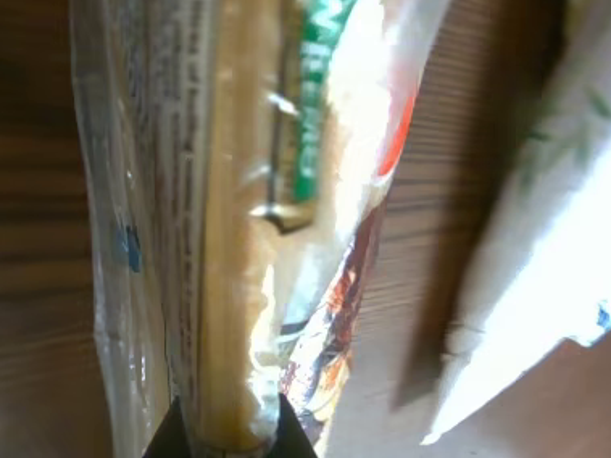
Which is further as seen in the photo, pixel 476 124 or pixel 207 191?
pixel 476 124

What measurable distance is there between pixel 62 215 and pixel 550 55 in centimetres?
17.8

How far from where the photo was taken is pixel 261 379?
0.065 meters

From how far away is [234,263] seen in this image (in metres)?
0.062

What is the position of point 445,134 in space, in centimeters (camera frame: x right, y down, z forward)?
(4.5, -3.1, 18.0)

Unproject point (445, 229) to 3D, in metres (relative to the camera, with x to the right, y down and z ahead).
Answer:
(0.051, 0.000, 0.203)

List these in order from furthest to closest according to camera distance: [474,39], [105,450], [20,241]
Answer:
[474,39]
[105,450]
[20,241]

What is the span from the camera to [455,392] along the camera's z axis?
0.225 meters

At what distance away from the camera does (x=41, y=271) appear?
10.9cm

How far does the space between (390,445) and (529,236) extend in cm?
12.0

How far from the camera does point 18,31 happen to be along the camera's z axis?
8.9 cm

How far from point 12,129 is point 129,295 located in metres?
0.044

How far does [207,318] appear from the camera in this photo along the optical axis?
62mm

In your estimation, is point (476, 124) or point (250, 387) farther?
point (476, 124)

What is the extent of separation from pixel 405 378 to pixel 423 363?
0.011 metres

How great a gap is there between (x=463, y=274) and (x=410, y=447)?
0.097 meters

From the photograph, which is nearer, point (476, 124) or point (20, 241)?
point (20, 241)

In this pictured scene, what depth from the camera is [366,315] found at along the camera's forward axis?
193 mm

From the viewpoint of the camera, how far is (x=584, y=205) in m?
0.178

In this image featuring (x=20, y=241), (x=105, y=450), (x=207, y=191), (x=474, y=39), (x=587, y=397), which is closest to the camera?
(x=207, y=191)

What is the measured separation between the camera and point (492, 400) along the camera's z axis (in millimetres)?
301

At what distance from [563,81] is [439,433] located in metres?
0.150

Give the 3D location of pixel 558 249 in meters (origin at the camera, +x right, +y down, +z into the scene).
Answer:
(0.083, 0.007, 0.188)
